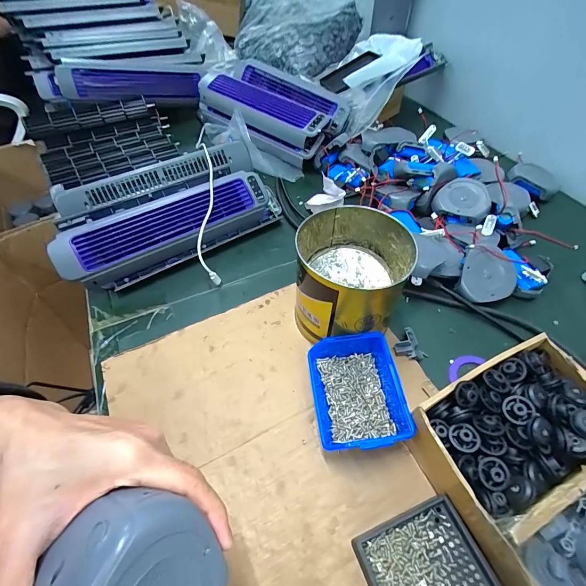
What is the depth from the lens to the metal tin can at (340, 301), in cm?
37.2
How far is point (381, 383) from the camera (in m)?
0.310
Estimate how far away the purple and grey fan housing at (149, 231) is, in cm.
47.2
